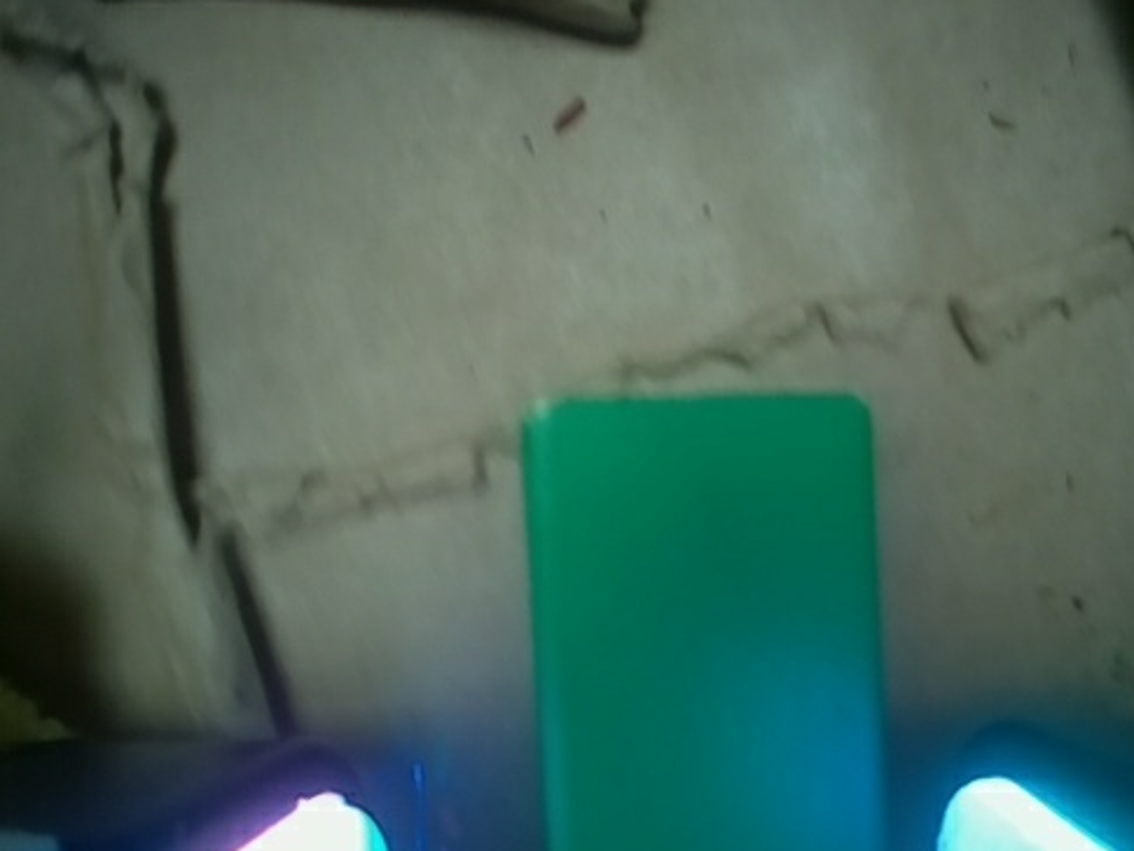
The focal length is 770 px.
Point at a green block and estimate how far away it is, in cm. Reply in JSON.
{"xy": [702, 529], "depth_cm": 6.2}
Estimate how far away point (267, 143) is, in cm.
7.0
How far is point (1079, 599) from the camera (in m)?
0.080
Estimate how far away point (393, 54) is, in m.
0.070
